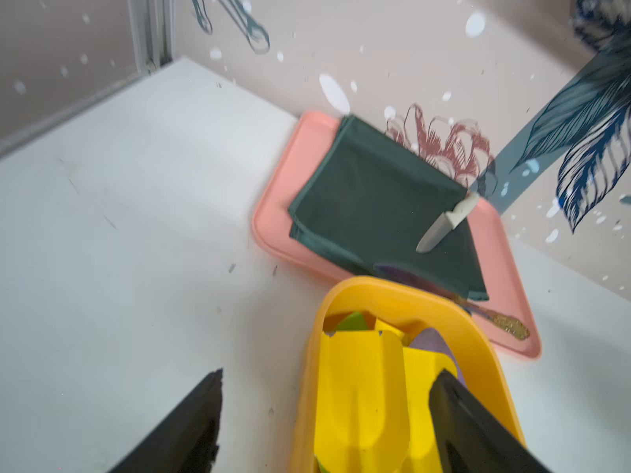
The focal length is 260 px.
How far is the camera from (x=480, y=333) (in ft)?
0.70

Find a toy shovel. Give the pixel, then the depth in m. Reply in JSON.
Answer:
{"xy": [359, 393], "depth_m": 0.180}

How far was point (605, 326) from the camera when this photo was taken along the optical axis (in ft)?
1.35

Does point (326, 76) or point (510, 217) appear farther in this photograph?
point (510, 217)

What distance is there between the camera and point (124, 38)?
1.219 feet

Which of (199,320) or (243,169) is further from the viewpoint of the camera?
(243,169)

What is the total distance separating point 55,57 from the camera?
303 millimetres

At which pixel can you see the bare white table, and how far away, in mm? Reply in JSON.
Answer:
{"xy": [98, 246], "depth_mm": 216}

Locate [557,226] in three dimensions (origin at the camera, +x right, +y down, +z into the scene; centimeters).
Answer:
(45.1, -1.8, 46.8)

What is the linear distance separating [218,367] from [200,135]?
24.3 centimetres

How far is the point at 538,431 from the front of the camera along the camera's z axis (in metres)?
0.26

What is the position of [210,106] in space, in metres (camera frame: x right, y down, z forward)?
(-0.137, -0.160, 0.354)

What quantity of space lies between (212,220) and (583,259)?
676mm

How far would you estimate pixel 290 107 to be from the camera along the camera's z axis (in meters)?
0.43

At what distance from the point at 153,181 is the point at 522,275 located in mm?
515

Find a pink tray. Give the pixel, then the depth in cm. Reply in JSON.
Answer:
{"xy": [270, 221], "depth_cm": 28.1}

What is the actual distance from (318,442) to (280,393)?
4.7 cm

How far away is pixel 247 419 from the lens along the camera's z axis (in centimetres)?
18.8

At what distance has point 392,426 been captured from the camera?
0.548ft

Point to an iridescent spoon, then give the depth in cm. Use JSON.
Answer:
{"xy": [504, 325], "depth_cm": 31.8}

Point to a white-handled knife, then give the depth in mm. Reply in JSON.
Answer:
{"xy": [447, 224], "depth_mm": 380}

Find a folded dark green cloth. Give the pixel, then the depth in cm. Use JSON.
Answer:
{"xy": [373, 205], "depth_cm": 34.8}
